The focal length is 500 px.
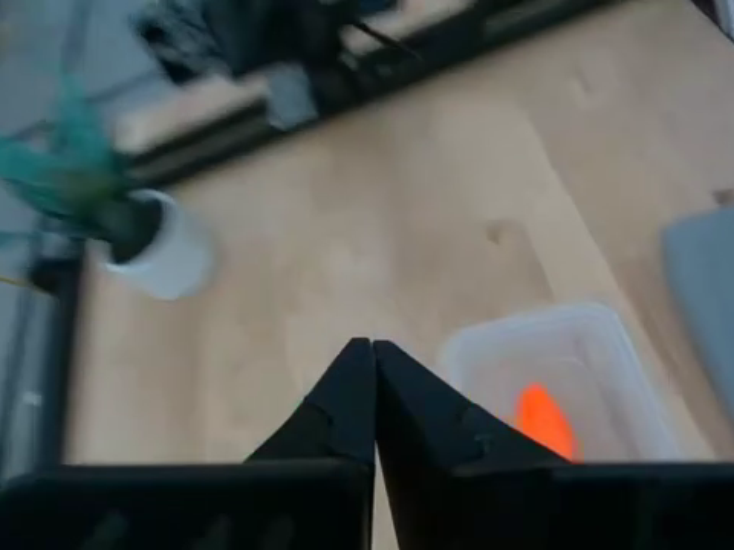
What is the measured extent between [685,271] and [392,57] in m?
0.38

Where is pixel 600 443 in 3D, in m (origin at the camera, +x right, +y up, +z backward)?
(0.160, -0.116, -0.349)

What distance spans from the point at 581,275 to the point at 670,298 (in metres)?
0.06

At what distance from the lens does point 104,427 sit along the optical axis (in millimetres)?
481

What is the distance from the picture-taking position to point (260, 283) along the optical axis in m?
0.51

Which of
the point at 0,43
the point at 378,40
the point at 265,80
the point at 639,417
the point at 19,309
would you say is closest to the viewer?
the point at 639,417

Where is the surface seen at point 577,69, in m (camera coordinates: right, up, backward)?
(0.210, 0.207, -0.512)

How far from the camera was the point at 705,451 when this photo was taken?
0.33 m

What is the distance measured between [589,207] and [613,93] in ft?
0.42

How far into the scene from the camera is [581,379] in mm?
374

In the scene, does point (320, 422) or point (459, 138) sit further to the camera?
point (459, 138)

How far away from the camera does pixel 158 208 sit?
19.69 inches

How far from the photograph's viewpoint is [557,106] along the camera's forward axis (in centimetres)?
49.8

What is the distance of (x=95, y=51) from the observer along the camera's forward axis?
275.5 cm

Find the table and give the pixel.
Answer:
[366, 275]

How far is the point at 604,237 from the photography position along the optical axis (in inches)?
16.64

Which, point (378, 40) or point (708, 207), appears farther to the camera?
point (378, 40)

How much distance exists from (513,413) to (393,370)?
318 mm
